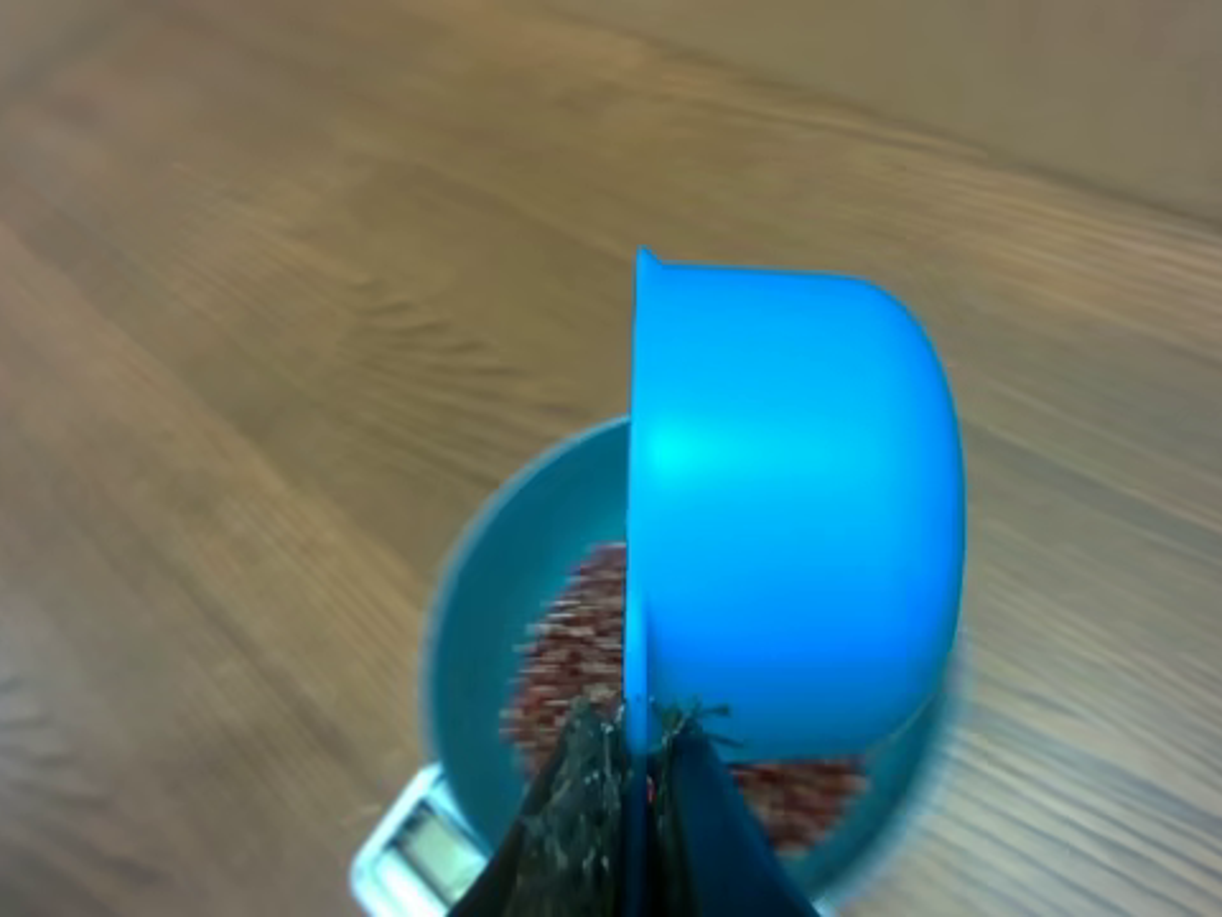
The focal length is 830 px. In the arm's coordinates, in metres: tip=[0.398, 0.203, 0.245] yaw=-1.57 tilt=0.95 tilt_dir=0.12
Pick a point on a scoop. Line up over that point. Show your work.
Scoop: at (803, 508)
Where the gripper would land: (768, 867)
Offset right in the picture ≈ 0.019 m
Offset up in the picture ≈ 0.030 m
Picture right, in the arm's axes = (cos(yaw), sin(yaw)) = (cos(-1.57), sin(-1.57)) = (0.001, -1.000)
Picture up, in the arm's axes = (-sin(yaw), cos(yaw)) = (1.000, 0.001)
Move = offset right × picture right + offset up × picture up = 0.019 × (0.001, -1.000) + 0.030 × (1.000, 0.001) = (0.030, -0.019) m
Goal = tip + move = (0.398, 0.203) + (0.030, -0.019) = (0.428, 0.184) m
Distance to move = √(0.030² + (-0.019)²) = 0.036 m
Lined up to begin with (within 0.02 m)? 0.036 ≥ 0.02, so no
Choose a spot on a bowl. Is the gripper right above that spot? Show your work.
Bowl: at (464, 638)
Where the gripper would land: (768, 867)
Offset right in the picture ≈ -0.097 m
Offset up in the picture ≈ 0.068 m
Picture right, in the arm's axes = (cos(yaw), sin(yaw)) = (cos(-1.57), sin(-1.57)) = (0.001, -1.000)
Picture up, in the arm's axes = (-sin(yaw), cos(yaw)) = (1.000, 0.001)
Move = offset right × picture right + offset up × picture up = -0.097 × (0.001, -1.000) + 0.068 × (1.000, 0.001) = (0.068, 0.097) m
Goal = tip + move = (0.398, 0.203) + (0.068, 0.097) = (0.466, 0.300) m
Distance to move = √(0.068² + 0.097²) = 0.118 m
Lined up (within 0.02 m)? 0.118 ≥ 0.02, so no
